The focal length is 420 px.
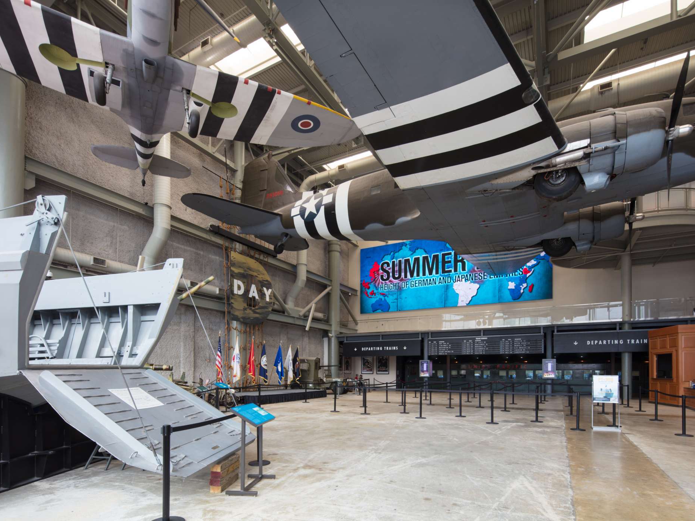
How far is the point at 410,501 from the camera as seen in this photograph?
3.96m

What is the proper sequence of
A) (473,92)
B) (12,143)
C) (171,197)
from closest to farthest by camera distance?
(473,92) → (12,143) → (171,197)

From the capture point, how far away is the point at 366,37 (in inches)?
170

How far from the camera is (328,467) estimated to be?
5.17m

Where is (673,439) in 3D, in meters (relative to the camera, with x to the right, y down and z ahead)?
(5.98, 3.29, 7.62)

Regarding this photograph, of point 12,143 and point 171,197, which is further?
point 171,197

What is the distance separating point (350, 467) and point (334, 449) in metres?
1.16

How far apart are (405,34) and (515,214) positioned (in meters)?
4.29

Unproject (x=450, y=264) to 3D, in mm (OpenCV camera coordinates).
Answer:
(5652, 212, 22789)

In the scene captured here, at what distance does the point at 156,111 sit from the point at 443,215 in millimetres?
5750

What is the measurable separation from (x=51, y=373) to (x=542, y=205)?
7399 mm

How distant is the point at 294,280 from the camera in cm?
2179

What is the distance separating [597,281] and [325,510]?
65.7 feet

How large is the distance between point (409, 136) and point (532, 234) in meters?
4.43

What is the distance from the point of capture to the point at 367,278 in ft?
84.8

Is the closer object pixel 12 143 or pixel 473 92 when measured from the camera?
pixel 473 92

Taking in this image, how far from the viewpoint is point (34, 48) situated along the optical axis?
6693 mm

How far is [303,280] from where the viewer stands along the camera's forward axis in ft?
69.4

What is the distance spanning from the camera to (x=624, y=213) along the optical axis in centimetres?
926

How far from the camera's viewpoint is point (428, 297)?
76.8 ft

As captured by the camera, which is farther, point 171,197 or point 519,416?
point 171,197

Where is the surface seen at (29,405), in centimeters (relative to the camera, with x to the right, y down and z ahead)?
(-342, 156, 450)

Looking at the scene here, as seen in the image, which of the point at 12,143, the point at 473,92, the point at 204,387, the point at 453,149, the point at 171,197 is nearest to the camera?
the point at 473,92
